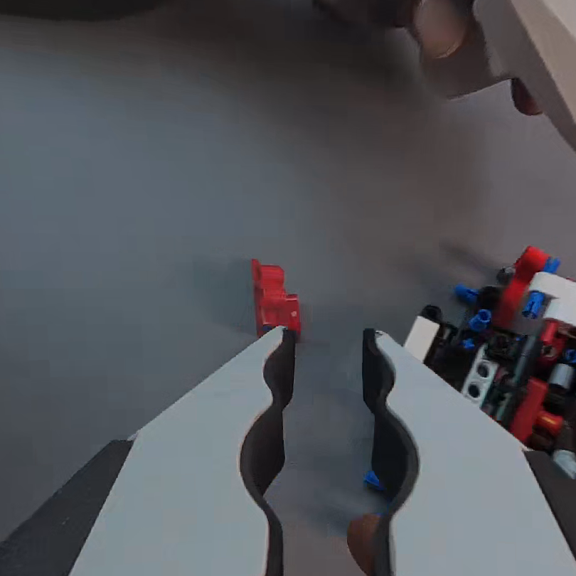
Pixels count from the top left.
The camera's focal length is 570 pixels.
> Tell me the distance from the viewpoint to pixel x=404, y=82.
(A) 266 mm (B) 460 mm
(A)
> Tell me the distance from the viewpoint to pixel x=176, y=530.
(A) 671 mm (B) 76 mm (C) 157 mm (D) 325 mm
(B)
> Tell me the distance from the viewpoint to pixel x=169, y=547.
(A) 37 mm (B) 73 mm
(B)
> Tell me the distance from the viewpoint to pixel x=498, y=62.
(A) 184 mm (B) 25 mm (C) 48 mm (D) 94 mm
(A)
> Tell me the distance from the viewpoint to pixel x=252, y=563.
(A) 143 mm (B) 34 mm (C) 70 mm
(C)
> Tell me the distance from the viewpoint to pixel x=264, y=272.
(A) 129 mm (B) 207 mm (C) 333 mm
(B)
